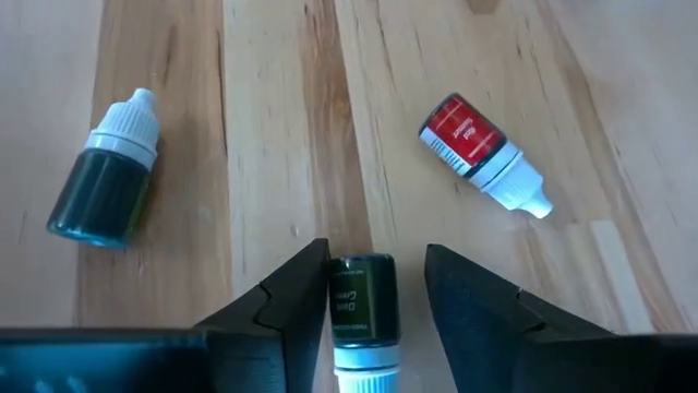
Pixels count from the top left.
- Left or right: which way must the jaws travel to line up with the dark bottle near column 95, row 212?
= left
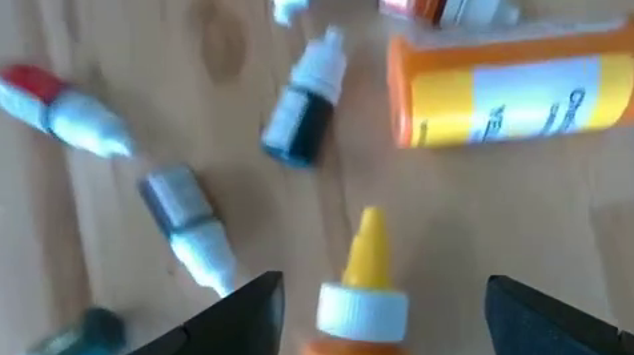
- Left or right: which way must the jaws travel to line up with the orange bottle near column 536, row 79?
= right
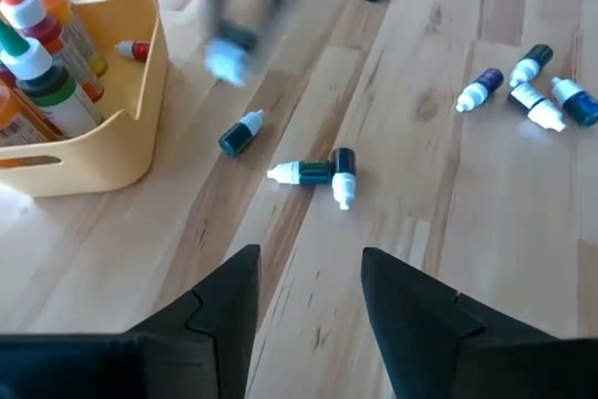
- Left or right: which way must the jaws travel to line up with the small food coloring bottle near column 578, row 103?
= right
